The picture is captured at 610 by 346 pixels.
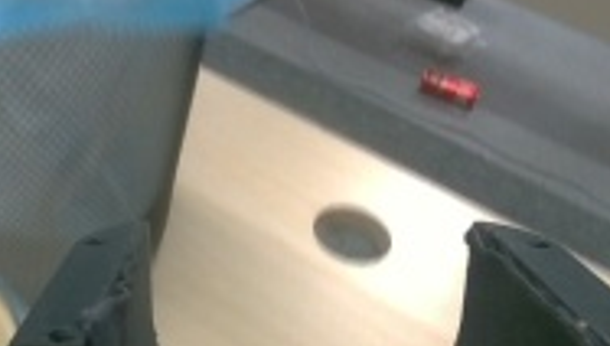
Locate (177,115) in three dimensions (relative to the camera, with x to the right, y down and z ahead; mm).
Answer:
(-56, -25, 311)

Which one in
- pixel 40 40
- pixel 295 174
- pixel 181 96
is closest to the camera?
pixel 40 40

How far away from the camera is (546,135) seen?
1.783m

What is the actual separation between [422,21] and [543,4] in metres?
0.637

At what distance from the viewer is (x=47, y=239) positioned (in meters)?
0.293

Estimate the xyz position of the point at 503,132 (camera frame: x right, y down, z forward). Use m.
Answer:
(0.472, -0.094, 1.760)

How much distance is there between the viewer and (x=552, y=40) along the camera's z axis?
218.3 cm

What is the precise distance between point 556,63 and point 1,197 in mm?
2015

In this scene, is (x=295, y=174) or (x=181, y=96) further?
(x=295, y=174)

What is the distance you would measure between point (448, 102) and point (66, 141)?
161.3 centimetres

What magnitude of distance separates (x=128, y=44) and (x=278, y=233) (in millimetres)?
198

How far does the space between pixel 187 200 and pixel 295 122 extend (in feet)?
0.389

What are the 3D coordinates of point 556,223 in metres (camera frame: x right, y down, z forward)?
(0.525, 0.109, 1.539)

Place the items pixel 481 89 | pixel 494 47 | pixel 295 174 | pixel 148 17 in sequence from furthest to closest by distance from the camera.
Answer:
pixel 494 47 → pixel 481 89 → pixel 295 174 → pixel 148 17

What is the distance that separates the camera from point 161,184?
1.133 feet

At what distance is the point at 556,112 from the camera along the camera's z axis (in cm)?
188.0

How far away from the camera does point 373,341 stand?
380 millimetres

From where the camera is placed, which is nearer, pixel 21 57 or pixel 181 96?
pixel 21 57

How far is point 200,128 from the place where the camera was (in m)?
0.486

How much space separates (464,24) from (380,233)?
179.6cm

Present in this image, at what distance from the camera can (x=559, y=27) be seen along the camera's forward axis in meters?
2.253

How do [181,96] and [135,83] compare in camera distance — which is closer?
[135,83]

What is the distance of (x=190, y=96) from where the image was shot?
1.030 feet
